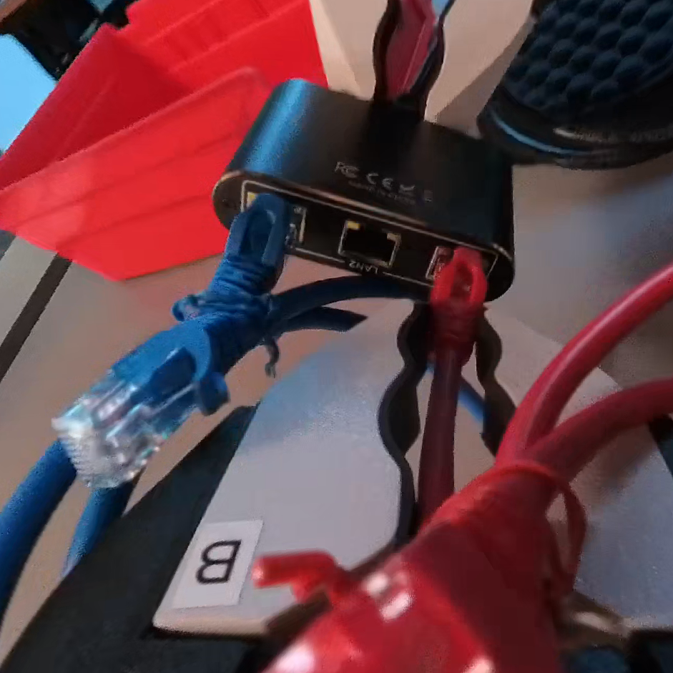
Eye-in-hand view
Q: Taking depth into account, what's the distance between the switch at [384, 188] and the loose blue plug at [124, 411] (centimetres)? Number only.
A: 8.4
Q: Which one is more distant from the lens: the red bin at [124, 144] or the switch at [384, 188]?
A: red bin
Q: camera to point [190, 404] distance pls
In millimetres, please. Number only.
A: 102
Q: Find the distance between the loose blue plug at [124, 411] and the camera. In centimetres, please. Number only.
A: 9.3
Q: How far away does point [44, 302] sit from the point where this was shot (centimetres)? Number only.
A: 58.3
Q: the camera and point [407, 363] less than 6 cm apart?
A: No.
